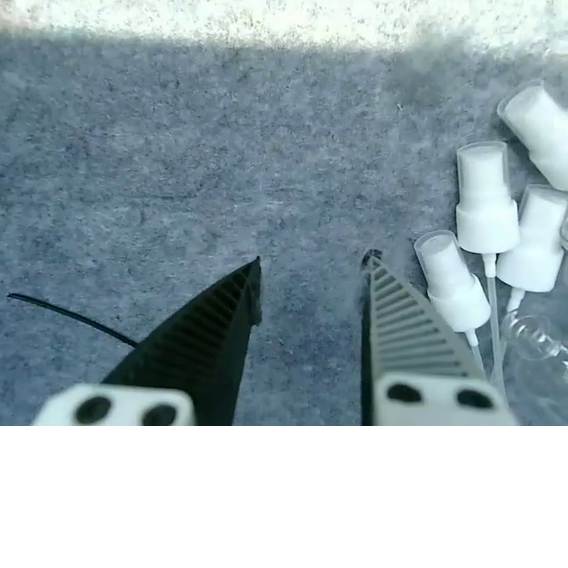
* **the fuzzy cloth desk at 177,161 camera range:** 169 mm
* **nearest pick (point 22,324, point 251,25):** point 251,25
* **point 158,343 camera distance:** 94 mm
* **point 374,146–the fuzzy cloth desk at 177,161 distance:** 82 mm
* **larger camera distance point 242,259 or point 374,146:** point 242,259
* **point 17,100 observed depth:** 164 mm
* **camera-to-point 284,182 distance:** 169 mm
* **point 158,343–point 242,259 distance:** 93 mm
